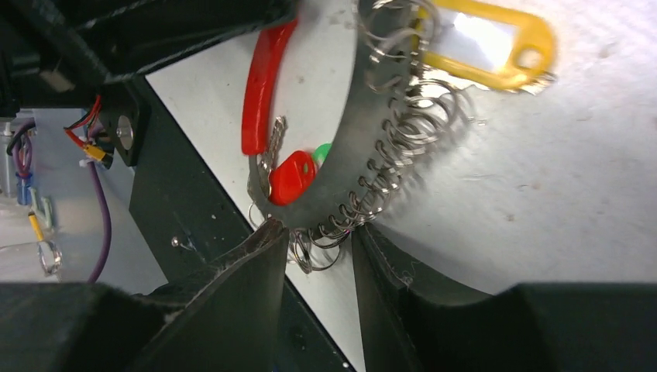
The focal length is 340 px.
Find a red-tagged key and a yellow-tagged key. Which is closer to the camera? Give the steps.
Red-tagged key: at (293, 176), depth: about 16.7 cm
Yellow-tagged key: at (491, 46), depth: about 10.6 cm
Depths: 10.6 < 16.7
Closer to the camera: yellow-tagged key
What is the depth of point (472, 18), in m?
0.11
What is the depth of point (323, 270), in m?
0.17
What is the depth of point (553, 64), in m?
0.10
